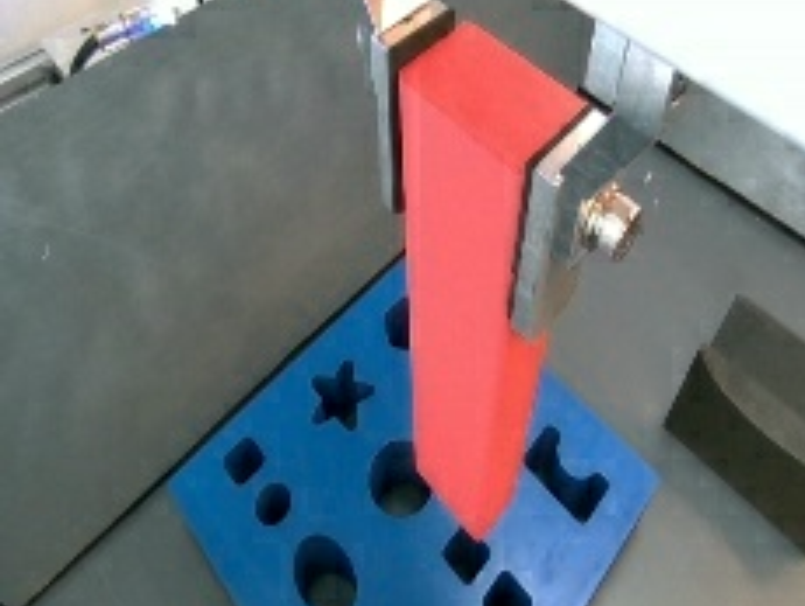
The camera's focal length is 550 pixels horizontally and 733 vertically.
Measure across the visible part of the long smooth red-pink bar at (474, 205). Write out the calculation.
True size ≈ 14.0 cm
Edge pixels: (431, 484), (499, 44)
Size in pixels = sqrt((499 - 431)^2 + (484 - 44)^2) = 445 px
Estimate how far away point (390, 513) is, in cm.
39.1
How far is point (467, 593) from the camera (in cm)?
32.1
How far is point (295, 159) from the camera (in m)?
0.448
